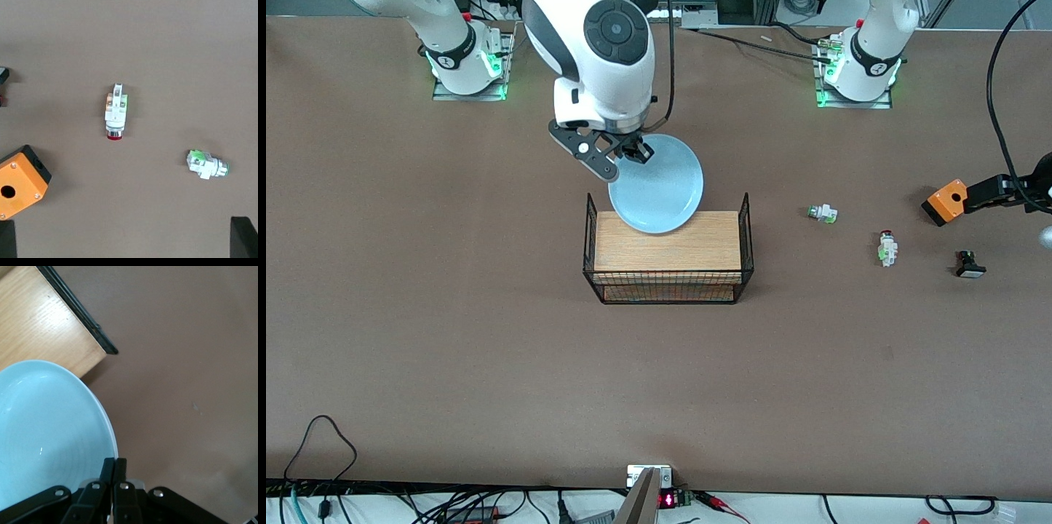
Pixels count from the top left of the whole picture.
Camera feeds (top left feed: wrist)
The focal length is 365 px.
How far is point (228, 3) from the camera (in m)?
0.531
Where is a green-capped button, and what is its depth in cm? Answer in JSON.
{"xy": [206, 163], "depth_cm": 56.0}
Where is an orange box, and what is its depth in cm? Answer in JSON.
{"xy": [12, 183], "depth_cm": 52.8}
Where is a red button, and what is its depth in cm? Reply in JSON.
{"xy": [114, 114], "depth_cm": 53.5}
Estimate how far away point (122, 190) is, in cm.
60.9
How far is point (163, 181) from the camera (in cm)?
60.6
